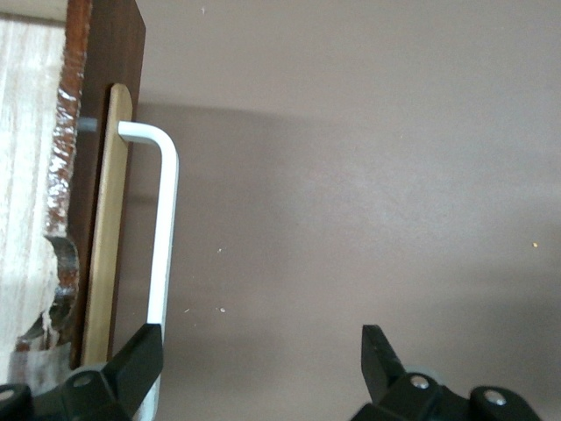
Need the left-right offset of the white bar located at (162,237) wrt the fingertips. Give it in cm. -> Left 4.9 cm
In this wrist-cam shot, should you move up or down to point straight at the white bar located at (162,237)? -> Up
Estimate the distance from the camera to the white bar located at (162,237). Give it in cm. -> Approx. 16.5 cm
